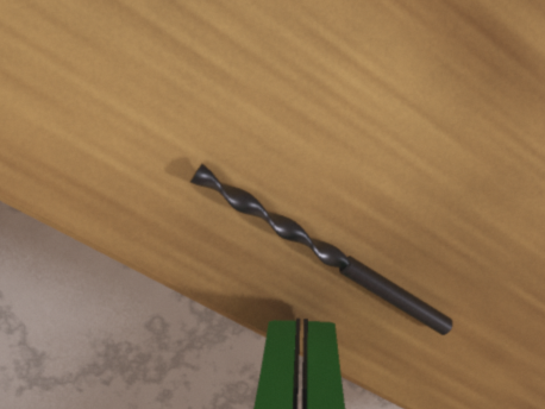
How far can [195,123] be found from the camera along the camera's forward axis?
11.2 centimetres

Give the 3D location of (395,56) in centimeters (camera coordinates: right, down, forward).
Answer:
(2.5, -3.0, 11.2)

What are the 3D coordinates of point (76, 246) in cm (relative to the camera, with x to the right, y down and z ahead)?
(-29.2, 6.3, 86.7)

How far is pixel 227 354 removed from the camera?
955 millimetres

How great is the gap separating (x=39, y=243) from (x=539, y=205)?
2.750 ft

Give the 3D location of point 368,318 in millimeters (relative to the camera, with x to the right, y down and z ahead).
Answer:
(22, 26, 130)

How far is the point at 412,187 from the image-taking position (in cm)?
12.1

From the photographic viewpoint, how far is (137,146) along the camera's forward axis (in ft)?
0.37

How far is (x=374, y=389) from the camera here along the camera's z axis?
137 mm

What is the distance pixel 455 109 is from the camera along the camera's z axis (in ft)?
0.38

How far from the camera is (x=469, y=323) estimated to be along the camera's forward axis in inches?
5.27

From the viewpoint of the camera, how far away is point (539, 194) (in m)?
0.12

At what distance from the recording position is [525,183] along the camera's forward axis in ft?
0.41
